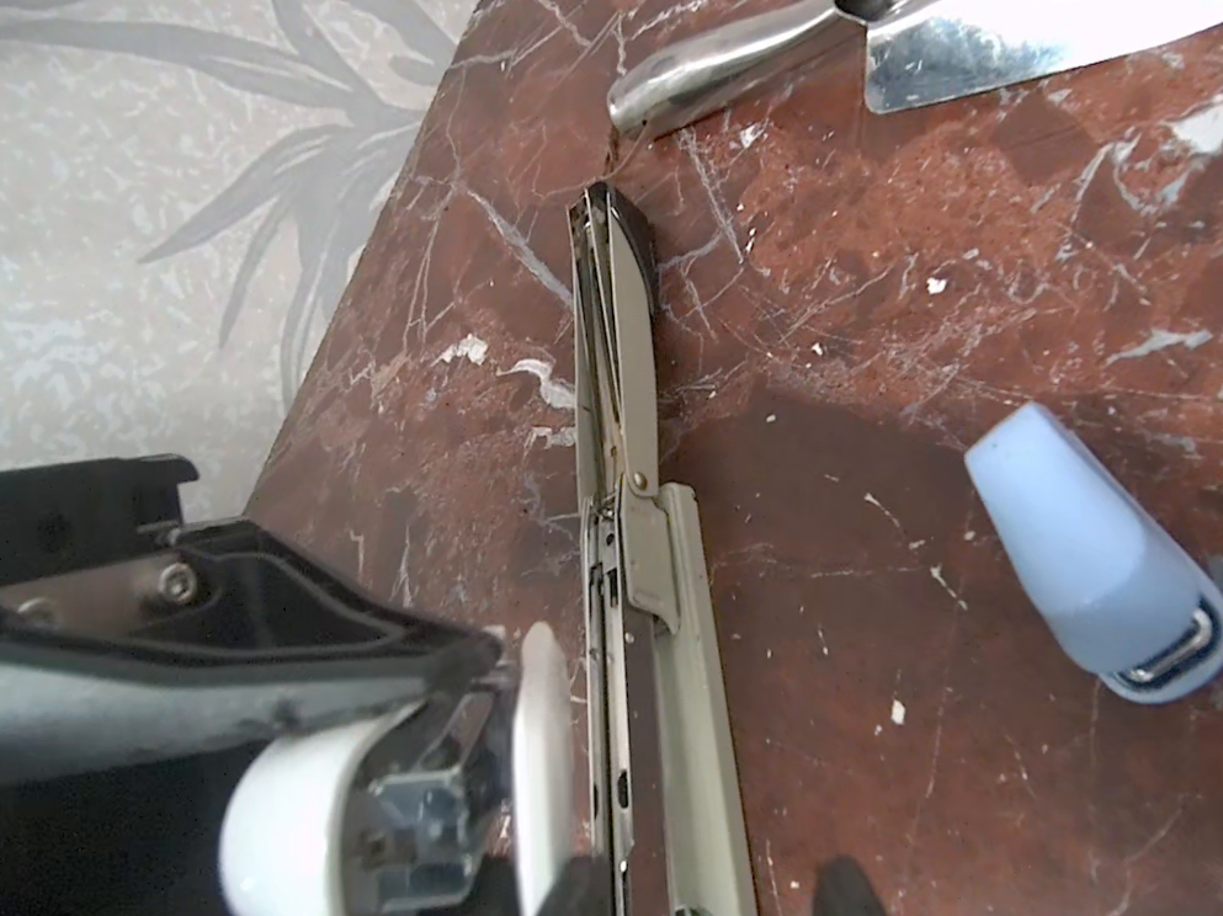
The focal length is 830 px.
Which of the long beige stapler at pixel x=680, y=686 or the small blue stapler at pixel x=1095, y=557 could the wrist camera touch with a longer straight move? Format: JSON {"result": "the long beige stapler"}
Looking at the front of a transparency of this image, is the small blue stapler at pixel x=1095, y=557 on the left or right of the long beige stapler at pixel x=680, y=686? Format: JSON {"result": "right"}
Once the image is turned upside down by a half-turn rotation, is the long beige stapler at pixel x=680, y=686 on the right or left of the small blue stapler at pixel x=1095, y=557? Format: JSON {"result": "right"}
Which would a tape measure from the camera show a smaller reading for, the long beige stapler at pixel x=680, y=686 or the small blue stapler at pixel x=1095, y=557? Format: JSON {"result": "the small blue stapler"}
